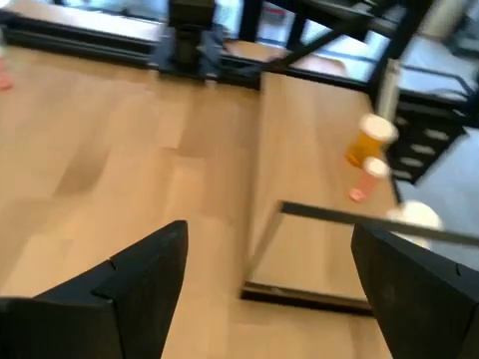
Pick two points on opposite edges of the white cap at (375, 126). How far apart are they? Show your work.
Real size ≈ 4.9 cm
Opposite edges: (363, 119), (395, 137)
Size in pixels = sqrt((395 - 363)^2 + (137 - 119)^2) = 37 px
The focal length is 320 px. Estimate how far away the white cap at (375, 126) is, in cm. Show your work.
Distance from the camera = focal length * real size / size in pixels = 320 * 4.9 / 37 = 42.4 cm
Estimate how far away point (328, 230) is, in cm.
39.4
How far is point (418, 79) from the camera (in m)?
2.540
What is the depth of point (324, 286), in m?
0.346
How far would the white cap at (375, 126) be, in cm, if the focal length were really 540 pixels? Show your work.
Distance from the camera = focal length * real size / size in pixels = 540 * 4.9 / 37 = 71.5 cm
